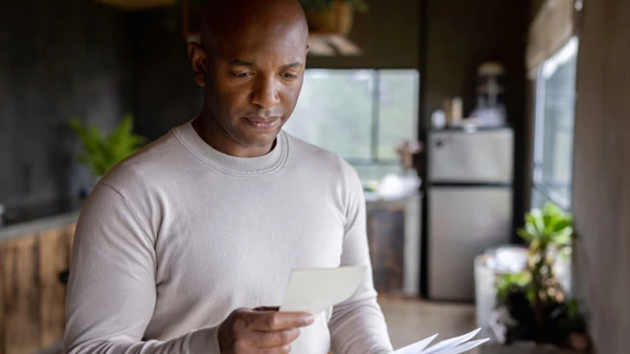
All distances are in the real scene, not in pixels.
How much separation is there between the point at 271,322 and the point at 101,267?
31 centimetres

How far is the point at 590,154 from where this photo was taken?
3.33 metres

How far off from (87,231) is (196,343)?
253 millimetres

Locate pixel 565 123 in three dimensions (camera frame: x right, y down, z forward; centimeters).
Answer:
(159, -34, 472)

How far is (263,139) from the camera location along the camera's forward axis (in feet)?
4.26

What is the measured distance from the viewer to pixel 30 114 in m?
5.78

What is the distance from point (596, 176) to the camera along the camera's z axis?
10.3ft

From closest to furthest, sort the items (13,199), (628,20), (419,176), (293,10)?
(293,10) → (628,20) → (13,199) → (419,176)

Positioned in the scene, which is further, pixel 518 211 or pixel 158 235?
pixel 518 211

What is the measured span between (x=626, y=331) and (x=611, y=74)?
99 centimetres

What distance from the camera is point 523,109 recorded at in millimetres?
6606

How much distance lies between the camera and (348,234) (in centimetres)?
149

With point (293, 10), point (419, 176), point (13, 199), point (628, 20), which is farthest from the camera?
point (419, 176)

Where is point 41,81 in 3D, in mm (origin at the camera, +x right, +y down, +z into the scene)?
(-2101, -733, 5904)

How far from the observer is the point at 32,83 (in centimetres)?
579

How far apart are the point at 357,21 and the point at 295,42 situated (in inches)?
230

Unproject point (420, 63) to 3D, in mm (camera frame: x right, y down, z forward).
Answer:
(975, -1042, 6897)

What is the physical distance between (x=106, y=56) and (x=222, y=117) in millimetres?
6095

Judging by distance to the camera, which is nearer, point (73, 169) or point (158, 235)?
point (158, 235)

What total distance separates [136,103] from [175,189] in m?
6.48

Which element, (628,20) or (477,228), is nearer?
(628,20)

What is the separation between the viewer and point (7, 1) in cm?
549

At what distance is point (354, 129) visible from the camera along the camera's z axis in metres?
7.32
